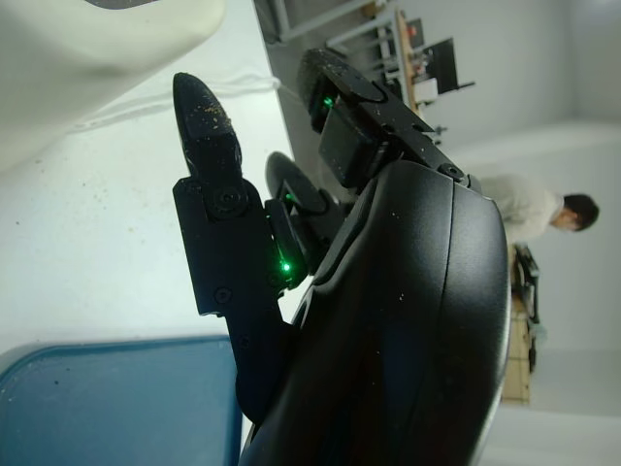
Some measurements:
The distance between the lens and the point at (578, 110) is 269 cm.
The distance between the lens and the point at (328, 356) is 6 cm.
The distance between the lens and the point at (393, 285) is 6 cm.
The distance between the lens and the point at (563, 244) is 271 cm.
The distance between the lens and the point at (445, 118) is 317 cm.
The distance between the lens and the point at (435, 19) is 298 cm.
